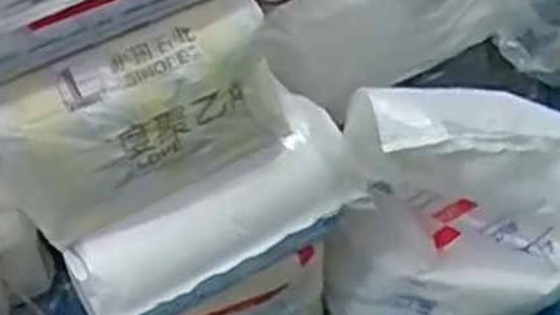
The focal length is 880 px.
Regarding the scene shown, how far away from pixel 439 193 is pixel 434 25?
0.784 ft

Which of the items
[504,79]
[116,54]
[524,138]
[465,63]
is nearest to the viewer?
[116,54]

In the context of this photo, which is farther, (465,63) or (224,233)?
(465,63)

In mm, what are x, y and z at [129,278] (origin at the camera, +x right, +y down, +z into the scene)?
(-169, 135, 979)

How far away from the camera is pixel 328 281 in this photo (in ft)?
4.01

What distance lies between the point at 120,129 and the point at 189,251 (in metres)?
0.19

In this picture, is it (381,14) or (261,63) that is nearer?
(261,63)

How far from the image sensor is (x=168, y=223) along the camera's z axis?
1002 millimetres

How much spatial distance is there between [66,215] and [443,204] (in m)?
0.48

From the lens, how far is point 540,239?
125.8 cm

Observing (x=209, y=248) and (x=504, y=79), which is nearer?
(x=209, y=248)

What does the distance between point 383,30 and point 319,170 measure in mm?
235

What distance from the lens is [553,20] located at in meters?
1.33

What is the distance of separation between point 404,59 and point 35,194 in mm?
556

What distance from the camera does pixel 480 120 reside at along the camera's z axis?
3.733 feet

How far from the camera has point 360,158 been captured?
1088 millimetres

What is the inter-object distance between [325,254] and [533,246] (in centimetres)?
28.0

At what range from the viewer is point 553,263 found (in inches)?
48.54

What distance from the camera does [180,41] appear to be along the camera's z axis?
2.981 feet

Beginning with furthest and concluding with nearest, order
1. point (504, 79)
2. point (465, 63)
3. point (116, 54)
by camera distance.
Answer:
point (504, 79) → point (465, 63) → point (116, 54)

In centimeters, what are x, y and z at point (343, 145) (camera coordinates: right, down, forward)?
(7.7, -1.5, 108.7)

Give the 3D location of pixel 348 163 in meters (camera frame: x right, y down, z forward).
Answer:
(0.083, 0.007, 1.086)

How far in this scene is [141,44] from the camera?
2.929 ft
